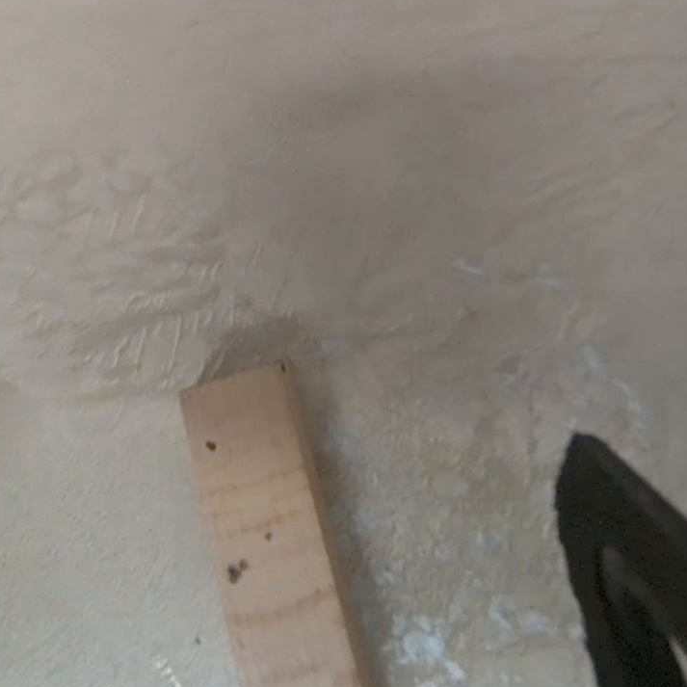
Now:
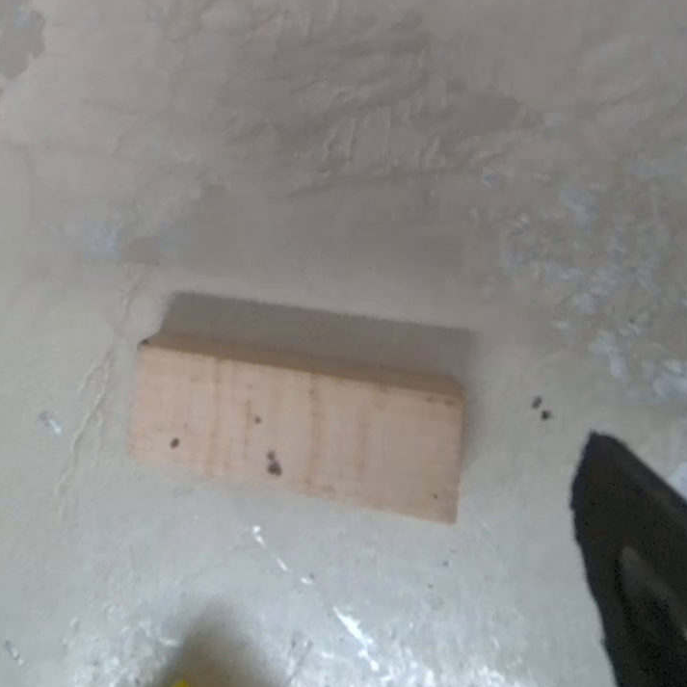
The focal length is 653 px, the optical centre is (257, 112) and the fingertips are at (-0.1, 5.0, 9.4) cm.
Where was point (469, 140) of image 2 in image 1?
[250, 359]
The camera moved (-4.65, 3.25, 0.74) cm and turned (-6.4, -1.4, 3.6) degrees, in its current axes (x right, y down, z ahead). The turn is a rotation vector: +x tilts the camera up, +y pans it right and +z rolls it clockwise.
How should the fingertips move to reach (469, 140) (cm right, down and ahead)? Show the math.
In image 1: (250, 359)
Lens distortion: small
Corrected for the turn = (250, 359) rotated by (6.4, 1.4, -3.6) degrees = (279, 278)
Parallax in x = 279 - 469 = -190 px
Pixels from centre = 279 - 257 = 22 px
Depth = (focal length · move right - pixels from centre · move ahead) / parallax = (653 · (-4.65) - 22 · 0.74) / (-190) = (-3036.45 - 16.28) / (-190) = -3052.73 / (-190) = 16.1 cm
Right of the camera = (x - centre x) · depth / focal length = (469 - 257) · 16.1 / 653 = 5.2 cm
Down from the camera = (y - centre y) · depth / focal length = (140 - 112) · 16.1 / 653 = 0.7 cm
Offset = (right, down, depth) - fingertips = (5.2, 0.7, 16.1) - (-0.1, 5.0, 9.4) = (5.3, -4.3, 6.7) cm
Would closing now pinch that exact spot? no
